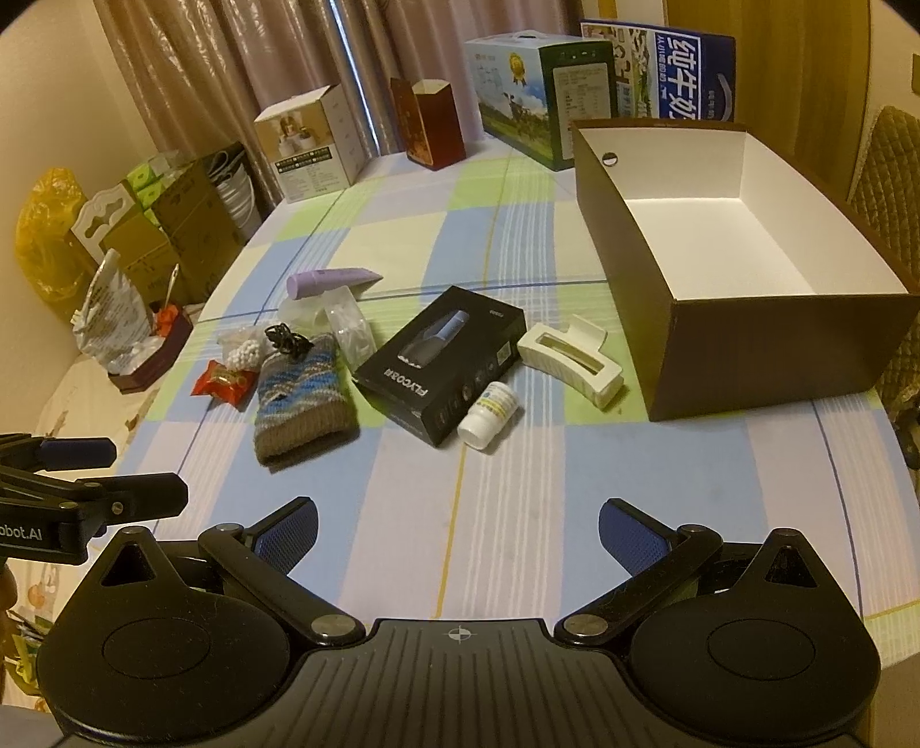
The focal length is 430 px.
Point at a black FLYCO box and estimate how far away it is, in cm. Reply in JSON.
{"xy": [446, 363], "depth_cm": 31.6}
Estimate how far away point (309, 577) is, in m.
0.276
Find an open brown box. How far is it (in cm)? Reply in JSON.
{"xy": [736, 259], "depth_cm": 38.4}
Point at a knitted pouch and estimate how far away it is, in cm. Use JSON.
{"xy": [305, 396], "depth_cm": 34.6}
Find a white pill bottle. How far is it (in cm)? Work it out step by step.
Location: (487, 416)
Endpoints: (466, 444), (510, 389)
Apparent size = √((510 - 466)² + (444 - 389)²) = 70 px
Physical size ≈ 5.1 cm
Distance = focal length · physical size / apparent size = 430 · 5.1 / 70 = 31.3 cm
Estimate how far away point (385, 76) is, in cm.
117.5
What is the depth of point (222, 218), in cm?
125.8
